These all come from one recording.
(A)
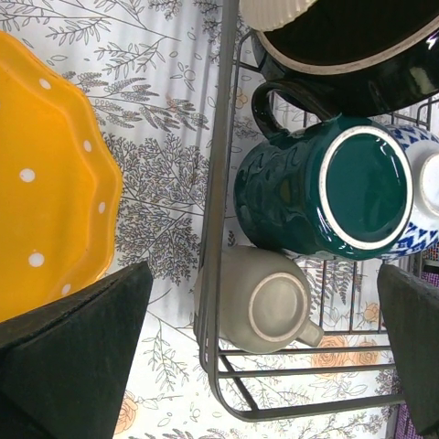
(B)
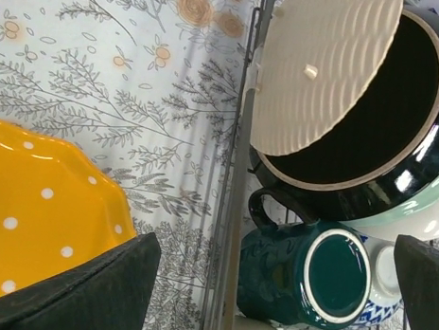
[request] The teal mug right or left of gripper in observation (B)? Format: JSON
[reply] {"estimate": "right"}
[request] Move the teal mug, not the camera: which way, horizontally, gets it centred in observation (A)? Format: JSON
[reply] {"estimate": "left"}
